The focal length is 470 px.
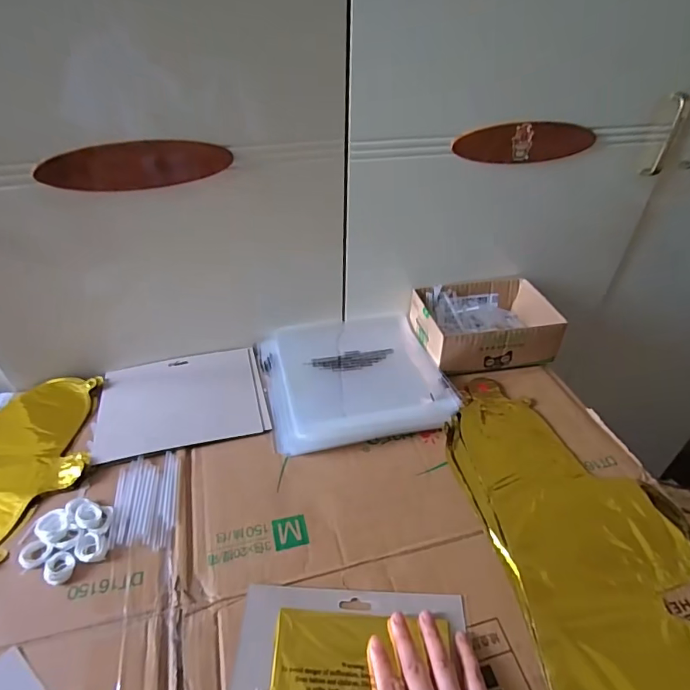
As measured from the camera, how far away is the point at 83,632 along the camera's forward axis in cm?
40.0

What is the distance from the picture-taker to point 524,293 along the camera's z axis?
717mm

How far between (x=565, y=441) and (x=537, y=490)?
0.103 meters

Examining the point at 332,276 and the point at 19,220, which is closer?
the point at 19,220

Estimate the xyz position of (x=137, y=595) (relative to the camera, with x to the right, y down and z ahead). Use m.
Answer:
(-0.188, 0.227, 0.422)

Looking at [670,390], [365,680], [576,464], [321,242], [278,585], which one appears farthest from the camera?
[670,390]

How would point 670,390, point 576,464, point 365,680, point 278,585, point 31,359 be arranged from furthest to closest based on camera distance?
point 670,390, point 31,359, point 576,464, point 278,585, point 365,680

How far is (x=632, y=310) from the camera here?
4.602ft

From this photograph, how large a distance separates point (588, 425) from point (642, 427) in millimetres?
998

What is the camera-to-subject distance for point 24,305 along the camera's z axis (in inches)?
22.85

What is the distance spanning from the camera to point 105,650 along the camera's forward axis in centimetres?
38.9

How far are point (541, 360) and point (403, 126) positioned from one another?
418 mm

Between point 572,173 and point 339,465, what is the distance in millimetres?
523

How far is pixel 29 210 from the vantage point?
556 millimetres

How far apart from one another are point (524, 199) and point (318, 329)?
358 mm

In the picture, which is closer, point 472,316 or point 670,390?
point 472,316

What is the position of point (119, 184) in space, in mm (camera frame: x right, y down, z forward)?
(-245, -175, 507)

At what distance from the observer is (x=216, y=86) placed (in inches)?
43.94

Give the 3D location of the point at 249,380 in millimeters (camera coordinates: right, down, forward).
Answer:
(-130, 49, 635)

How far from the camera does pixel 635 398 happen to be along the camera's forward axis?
55.49 inches

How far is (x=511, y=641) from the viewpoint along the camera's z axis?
0.400 meters

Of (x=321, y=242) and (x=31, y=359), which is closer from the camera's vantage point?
(x=31, y=359)

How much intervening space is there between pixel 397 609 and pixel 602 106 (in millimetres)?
673
